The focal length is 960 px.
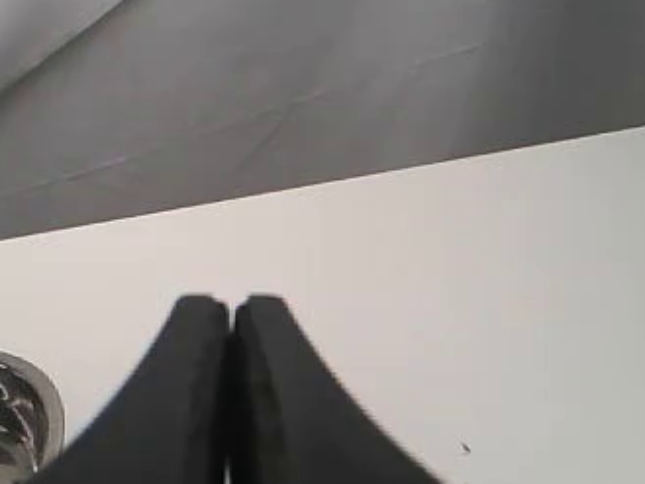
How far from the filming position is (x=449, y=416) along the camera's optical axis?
47.0 centimetres

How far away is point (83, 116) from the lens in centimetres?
121.3

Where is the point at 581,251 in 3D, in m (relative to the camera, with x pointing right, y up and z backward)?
(0.146, -0.004, -0.577)

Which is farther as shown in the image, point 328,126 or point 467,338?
point 328,126

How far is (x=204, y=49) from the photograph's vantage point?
1186 mm

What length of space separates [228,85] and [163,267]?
601mm

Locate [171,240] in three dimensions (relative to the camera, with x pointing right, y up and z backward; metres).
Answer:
(-0.107, 0.001, -0.684)

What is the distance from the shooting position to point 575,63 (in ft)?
4.04

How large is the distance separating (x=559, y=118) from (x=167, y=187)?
51.2cm

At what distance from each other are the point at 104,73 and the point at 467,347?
801 mm

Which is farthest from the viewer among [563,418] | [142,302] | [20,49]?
[20,49]

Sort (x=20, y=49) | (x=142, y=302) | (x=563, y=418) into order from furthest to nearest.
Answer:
(x=20, y=49) > (x=142, y=302) > (x=563, y=418)

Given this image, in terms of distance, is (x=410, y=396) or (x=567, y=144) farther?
(x=567, y=144)

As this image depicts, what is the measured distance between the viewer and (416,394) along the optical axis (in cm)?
48.8

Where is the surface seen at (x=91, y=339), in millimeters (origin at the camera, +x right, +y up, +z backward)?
(-140, -60, -585)

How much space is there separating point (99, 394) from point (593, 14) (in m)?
0.89

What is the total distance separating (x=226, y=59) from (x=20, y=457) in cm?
77.9

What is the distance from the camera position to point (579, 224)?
60.6 cm

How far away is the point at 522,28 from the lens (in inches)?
47.52

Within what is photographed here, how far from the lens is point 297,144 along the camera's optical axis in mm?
1259

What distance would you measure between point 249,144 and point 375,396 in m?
0.80

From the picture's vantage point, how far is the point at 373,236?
636mm
